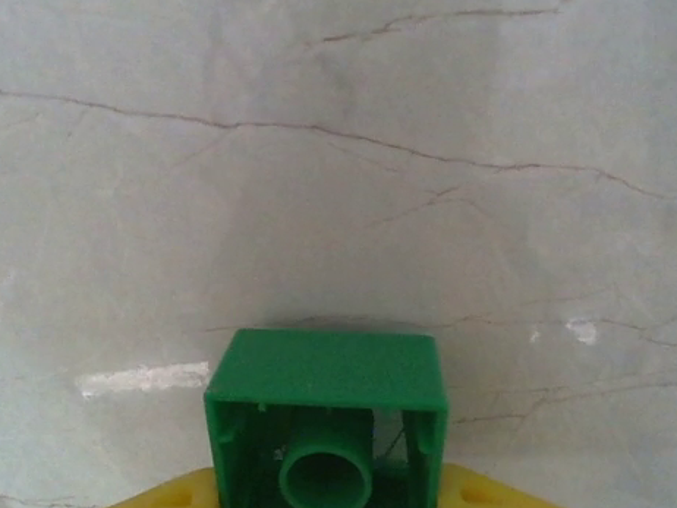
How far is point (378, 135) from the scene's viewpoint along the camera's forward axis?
0.085 m

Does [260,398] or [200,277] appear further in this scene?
[200,277]

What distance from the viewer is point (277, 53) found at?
0.082 meters

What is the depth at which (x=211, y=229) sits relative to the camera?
91 millimetres

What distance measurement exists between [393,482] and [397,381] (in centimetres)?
2.4

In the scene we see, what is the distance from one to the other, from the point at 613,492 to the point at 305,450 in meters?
0.062

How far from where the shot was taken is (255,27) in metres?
0.081

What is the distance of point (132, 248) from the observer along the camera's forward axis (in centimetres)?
9.3

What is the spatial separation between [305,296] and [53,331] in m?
0.046

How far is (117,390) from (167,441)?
14 millimetres

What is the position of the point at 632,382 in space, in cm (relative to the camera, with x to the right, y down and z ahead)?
(4.8, 2.1, 9.5)

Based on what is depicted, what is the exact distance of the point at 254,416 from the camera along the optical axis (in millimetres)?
89

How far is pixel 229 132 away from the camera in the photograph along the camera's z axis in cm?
8.6

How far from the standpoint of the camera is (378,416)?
9.7 centimetres

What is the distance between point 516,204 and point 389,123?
0.073 feet

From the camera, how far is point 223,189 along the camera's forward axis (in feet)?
0.292

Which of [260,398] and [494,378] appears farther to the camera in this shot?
[494,378]

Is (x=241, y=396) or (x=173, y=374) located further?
(x=173, y=374)

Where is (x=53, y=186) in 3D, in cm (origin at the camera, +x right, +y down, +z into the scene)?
(-4.6, -1.1, 9.1)

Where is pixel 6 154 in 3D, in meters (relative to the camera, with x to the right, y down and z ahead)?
(-0.053, -0.016, 0.090)

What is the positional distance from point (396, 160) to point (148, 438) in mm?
69
